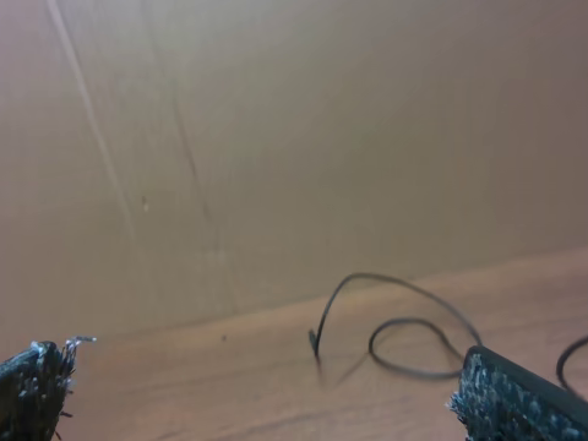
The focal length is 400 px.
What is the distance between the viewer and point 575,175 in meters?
0.606

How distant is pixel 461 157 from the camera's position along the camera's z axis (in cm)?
60.3

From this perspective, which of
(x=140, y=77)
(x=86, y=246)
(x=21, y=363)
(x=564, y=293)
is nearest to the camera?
(x=21, y=363)

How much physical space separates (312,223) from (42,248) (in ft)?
1.568

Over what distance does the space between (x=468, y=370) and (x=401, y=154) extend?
0.541 metres

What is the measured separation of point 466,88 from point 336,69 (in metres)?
0.185

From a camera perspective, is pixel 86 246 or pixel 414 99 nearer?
pixel 414 99

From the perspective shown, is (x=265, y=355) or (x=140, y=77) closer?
(x=265, y=355)

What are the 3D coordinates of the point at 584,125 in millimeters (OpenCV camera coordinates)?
(412, -135, 584)

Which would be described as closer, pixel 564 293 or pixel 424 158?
pixel 564 293

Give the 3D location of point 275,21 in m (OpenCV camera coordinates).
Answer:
(-0.027, -0.281, 0.557)

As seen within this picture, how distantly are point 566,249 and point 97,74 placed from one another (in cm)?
76.6

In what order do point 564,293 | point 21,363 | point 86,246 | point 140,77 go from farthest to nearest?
point 86,246
point 140,77
point 564,293
point 21,363

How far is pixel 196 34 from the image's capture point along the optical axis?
569 millimetres

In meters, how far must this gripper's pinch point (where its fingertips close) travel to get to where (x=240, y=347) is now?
0.521

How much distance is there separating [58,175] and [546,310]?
73.8 cm

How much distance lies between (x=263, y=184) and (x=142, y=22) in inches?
11.77

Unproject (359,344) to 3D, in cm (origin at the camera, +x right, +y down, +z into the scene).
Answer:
(8.4, 16.2, 52.3)

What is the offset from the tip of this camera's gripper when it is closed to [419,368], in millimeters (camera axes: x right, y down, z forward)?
(148, 133, 364)

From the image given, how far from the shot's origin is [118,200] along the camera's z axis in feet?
2.118

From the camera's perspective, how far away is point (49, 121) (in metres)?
0.614

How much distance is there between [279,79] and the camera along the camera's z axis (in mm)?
579

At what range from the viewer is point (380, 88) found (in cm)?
57.8

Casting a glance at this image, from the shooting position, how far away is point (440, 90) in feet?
1.890

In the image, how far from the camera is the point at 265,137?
23.84 inches

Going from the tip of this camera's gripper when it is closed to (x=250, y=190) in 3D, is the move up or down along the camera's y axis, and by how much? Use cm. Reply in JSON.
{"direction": "up", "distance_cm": 8.2}

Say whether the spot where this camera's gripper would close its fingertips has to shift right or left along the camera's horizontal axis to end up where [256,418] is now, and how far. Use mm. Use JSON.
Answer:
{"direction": "left", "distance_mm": 36}
